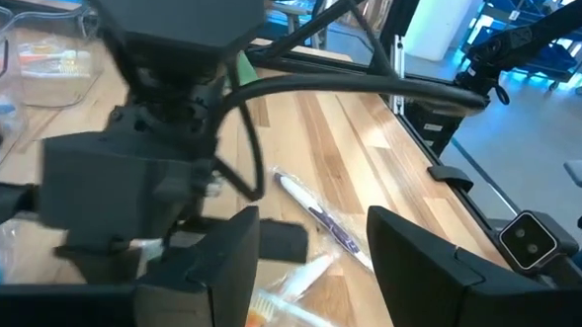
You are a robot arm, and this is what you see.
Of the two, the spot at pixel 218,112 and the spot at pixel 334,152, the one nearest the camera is the spot at pixel 218,112.
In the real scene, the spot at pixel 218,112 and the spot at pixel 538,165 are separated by 3208mm, point to point.
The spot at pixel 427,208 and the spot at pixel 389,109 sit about 262mm from each other.
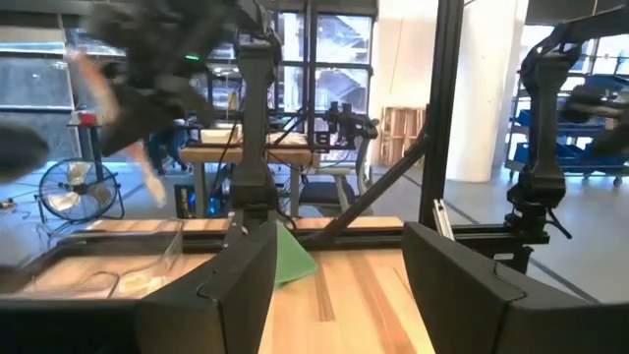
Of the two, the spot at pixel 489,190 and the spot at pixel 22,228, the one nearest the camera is the spot at pixel 22,228.
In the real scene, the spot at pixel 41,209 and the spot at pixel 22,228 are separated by 230mm, point to point.
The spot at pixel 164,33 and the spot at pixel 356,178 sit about 2230mm from each other.
